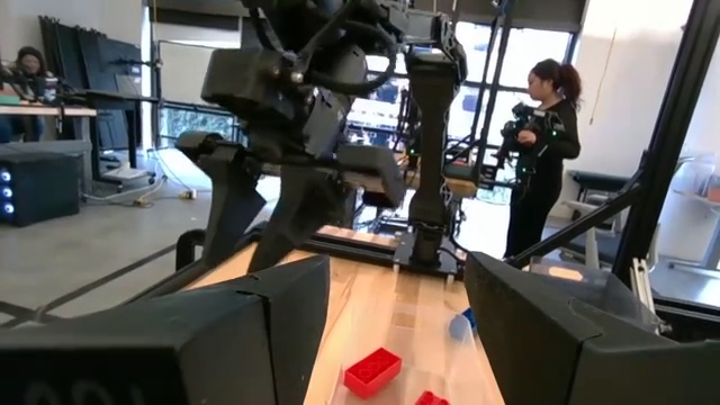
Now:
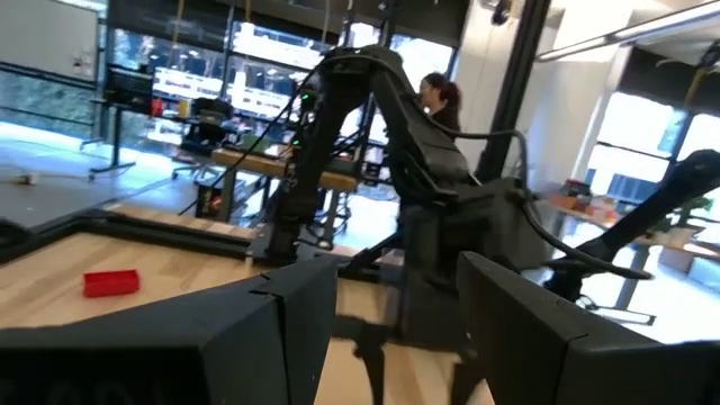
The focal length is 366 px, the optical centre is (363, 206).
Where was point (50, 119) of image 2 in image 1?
hidden
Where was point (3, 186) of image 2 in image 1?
[175, 201]
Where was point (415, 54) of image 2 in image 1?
[527, 45]
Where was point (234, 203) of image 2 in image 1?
[355, 210]
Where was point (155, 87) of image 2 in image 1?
hidden
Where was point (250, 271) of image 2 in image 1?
[398, 277]
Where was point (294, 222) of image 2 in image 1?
[434, 230]
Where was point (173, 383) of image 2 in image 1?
on the gripper
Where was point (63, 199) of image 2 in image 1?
hidden
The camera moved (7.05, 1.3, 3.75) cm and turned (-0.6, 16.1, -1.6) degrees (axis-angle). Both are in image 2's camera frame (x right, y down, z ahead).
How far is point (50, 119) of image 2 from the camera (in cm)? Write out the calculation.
Match in image 1: hidden, so can't triangulate
Depth by eye ≈ 385.8 cm
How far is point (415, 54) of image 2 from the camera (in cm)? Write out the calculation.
Match in image 1: (527, 45)
Lens distortion: small
Without the rotation = (527, 45) rotated by (0.6, -16.1, 1.6) degrees = (419, 56)
Disparity in x = 419 - 415 = 4 px, too small to triangulate
Depth by eye ≈ 430.7 cm
